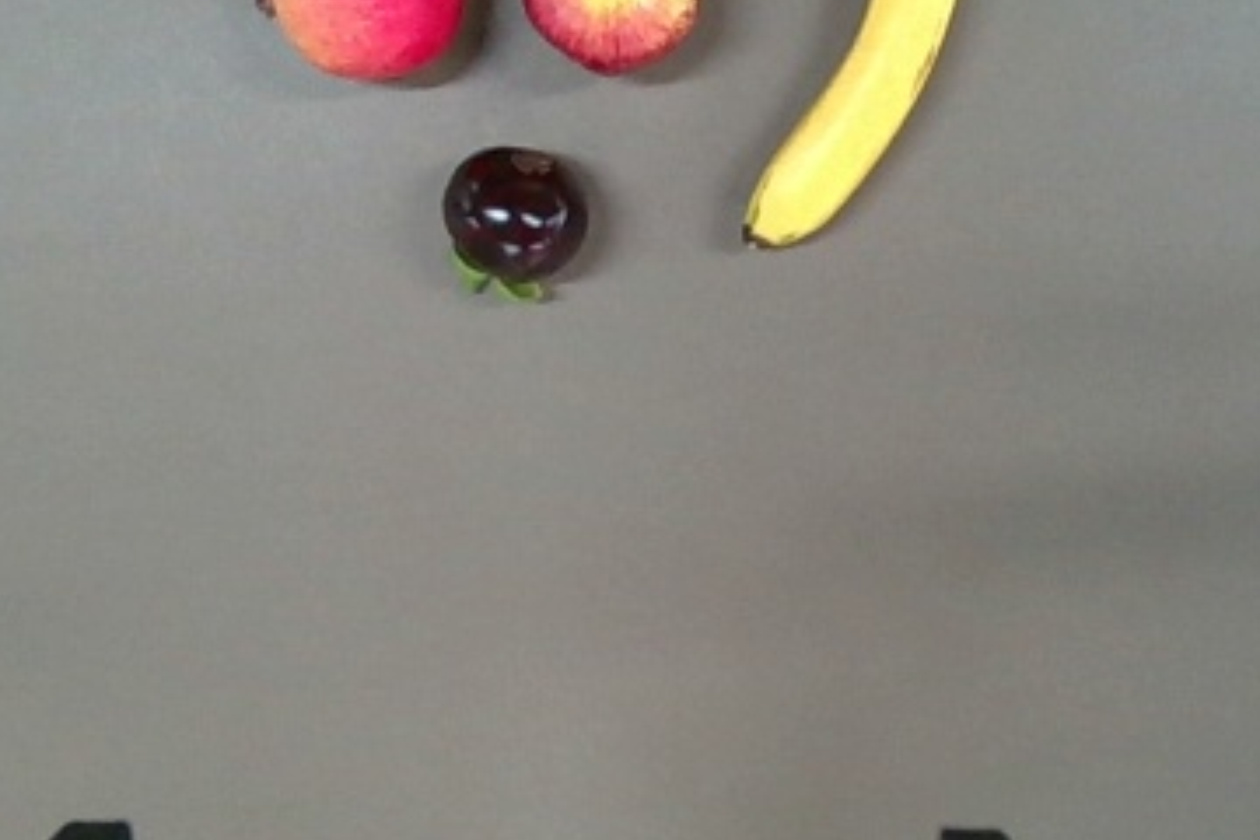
1. How is the yellow banana positioned relative to the camera? Give its x, y, z in metres, where the axes are x right, y down, z forward.
(0.102, -0.149, 0.555)
